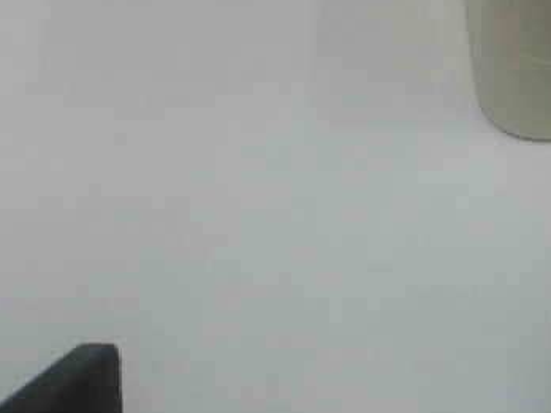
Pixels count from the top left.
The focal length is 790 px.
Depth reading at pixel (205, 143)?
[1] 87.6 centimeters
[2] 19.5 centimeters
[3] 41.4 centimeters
3
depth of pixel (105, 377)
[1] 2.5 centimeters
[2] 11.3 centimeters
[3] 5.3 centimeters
2
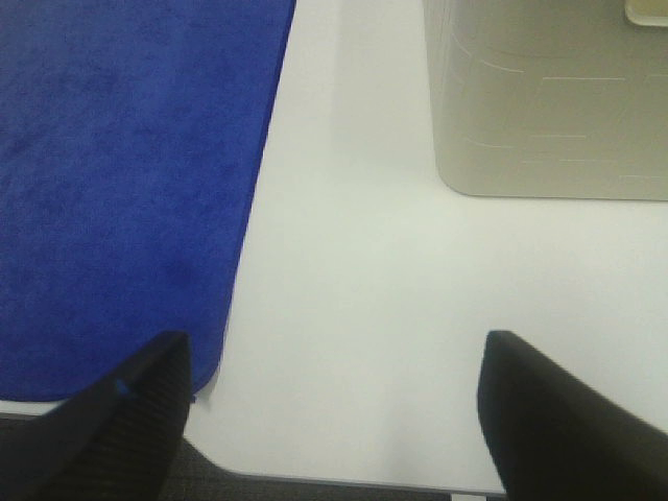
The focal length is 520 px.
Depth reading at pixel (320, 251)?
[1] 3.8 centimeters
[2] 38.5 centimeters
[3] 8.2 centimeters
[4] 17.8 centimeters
2
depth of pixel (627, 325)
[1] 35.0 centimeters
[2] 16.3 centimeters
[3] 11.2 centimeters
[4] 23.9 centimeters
1
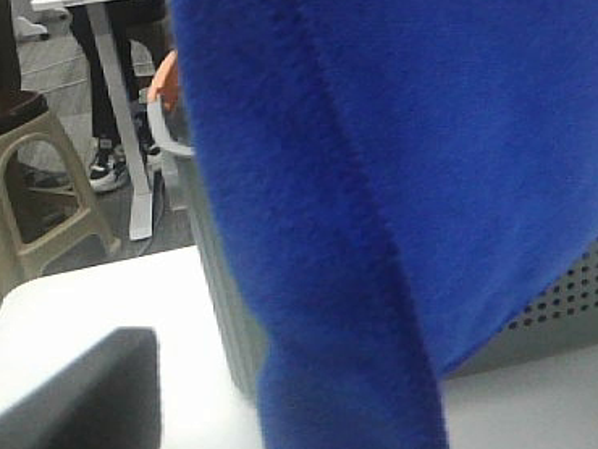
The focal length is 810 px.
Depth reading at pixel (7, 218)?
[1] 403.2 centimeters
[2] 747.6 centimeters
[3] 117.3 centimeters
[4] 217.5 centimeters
4
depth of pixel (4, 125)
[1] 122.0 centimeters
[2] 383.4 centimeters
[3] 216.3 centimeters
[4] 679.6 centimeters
3
